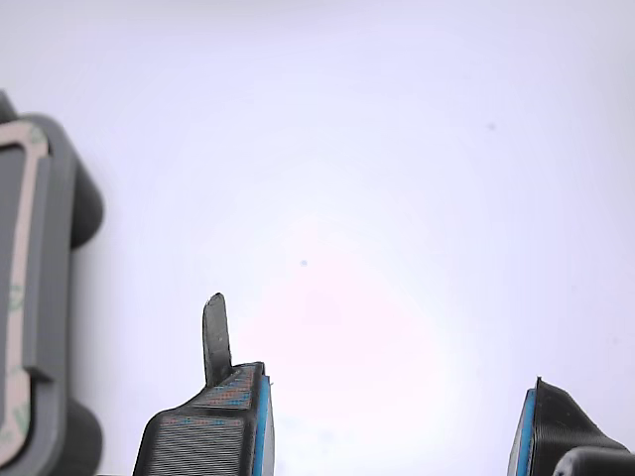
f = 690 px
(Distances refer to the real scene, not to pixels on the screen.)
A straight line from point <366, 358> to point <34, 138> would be 7.0 inches long.
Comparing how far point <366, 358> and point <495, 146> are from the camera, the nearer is point <366, 358>.
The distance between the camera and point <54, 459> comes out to 8.8 inches.
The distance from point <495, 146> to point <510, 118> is 0.8 inches.
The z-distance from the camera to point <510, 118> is 13.4 inches.
